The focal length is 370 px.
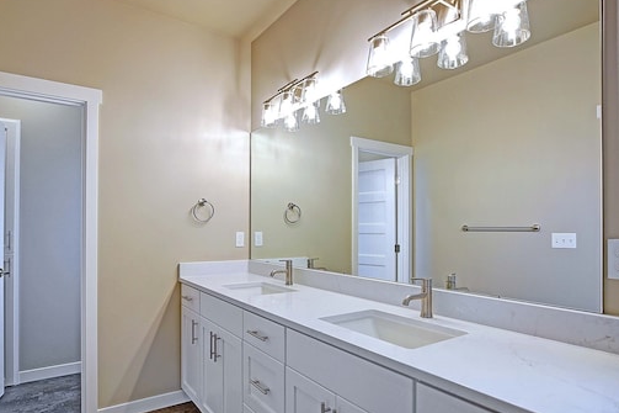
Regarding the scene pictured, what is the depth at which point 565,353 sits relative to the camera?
3.61 ft

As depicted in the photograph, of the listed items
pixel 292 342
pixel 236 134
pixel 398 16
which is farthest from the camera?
pixel 236 134

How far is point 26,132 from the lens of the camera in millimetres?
2855

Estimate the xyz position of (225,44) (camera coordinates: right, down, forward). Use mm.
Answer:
(-650, -1228, 2880)

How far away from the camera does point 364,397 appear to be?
109cm

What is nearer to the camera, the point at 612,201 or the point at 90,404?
the point at 612,201

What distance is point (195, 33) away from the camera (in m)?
2.73

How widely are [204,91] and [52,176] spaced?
1.50m

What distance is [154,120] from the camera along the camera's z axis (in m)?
2.52

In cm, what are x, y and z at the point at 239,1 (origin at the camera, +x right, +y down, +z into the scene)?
(-47, -133, 248)

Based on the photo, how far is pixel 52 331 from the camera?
288 centimetres

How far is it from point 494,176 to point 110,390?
2488mm

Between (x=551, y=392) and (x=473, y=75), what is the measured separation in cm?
119

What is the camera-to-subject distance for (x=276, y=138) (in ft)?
8.95

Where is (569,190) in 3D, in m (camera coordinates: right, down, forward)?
(0.83, -0.05, 1.28)

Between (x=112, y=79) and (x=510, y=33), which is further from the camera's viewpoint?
(x=112, y=79)

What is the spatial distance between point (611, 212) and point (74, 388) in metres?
3.36

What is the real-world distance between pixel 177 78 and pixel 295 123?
942 millimetres

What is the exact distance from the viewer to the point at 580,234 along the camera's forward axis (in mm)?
1243

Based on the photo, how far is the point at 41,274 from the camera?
287cm

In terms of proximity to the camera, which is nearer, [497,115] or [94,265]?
[497,115]

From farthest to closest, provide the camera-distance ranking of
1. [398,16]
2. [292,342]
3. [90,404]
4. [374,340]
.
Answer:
[90,404], [398,16], [292,342], [374,340]

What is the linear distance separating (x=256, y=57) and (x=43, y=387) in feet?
9.85
